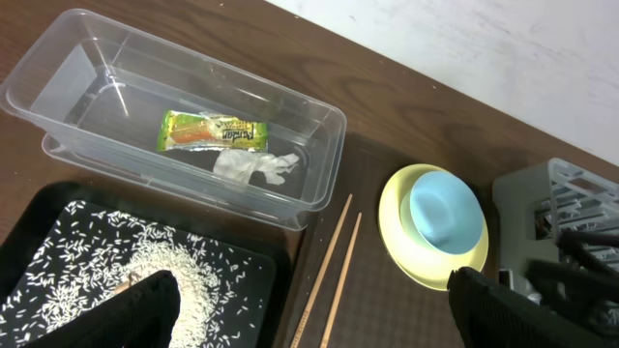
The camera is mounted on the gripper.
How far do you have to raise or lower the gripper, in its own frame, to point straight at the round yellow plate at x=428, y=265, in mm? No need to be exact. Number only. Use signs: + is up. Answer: -242
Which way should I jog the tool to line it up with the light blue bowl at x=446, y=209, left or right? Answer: right
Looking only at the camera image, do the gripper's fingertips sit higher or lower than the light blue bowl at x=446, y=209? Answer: lower
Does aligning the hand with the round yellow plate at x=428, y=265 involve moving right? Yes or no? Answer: yes
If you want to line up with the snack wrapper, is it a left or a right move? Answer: left
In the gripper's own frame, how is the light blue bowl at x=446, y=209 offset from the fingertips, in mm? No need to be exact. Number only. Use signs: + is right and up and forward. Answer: [208, -190, 342]
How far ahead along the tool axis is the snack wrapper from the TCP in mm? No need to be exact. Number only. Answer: 320
